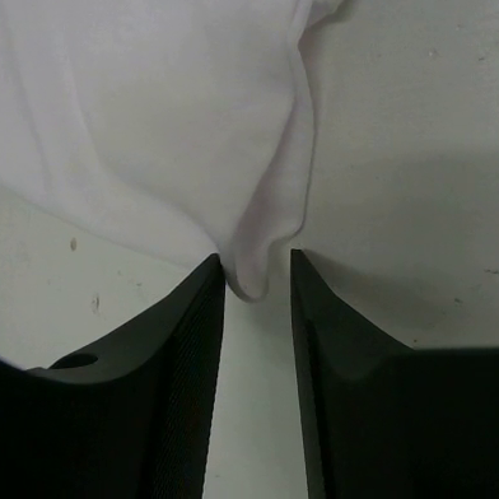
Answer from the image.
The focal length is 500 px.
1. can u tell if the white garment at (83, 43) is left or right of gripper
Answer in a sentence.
With respect to the fingers, the white garment at (83, 43) is located on the left.
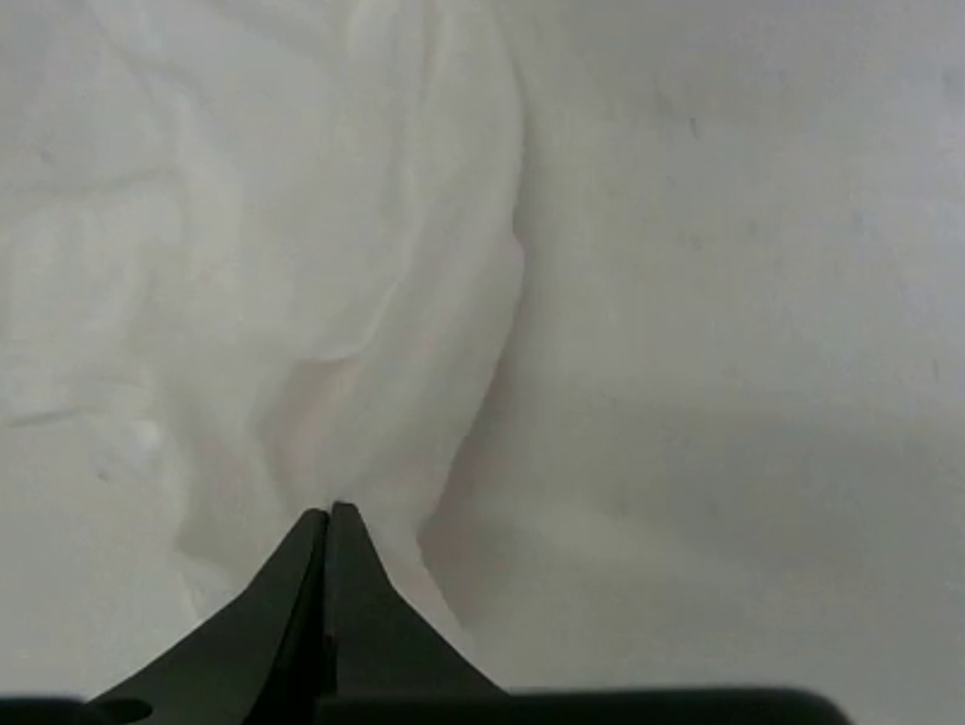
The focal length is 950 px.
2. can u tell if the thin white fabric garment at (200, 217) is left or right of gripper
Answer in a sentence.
With respect to the fingers, the thin white fabric garment at (200, 217) is located on the left.
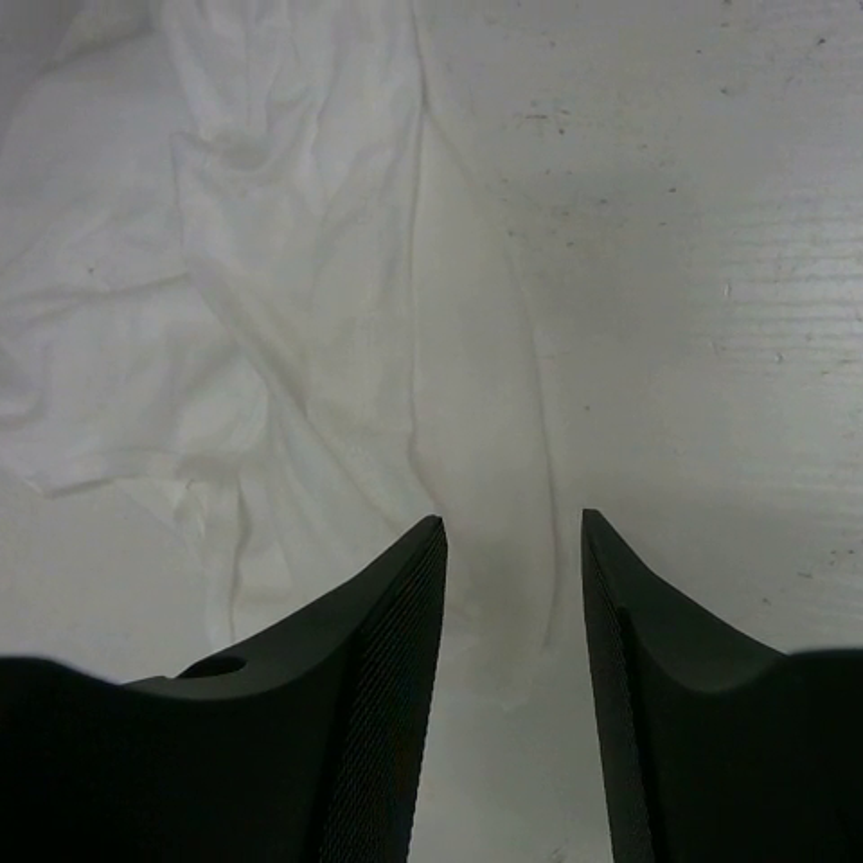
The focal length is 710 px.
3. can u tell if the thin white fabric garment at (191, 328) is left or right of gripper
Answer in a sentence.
With respect to the fingers, the thin white fabric garment at (191, 328) is located on the left.
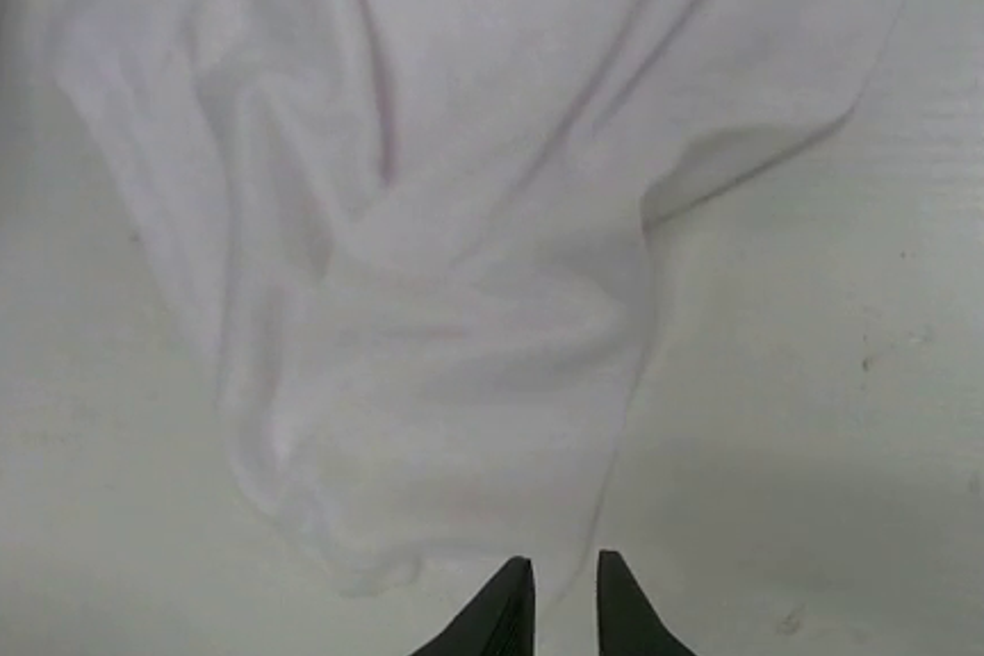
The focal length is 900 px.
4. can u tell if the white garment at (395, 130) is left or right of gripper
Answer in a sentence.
With respect to the fingers, the white garment at (395, 130) is located on the left.
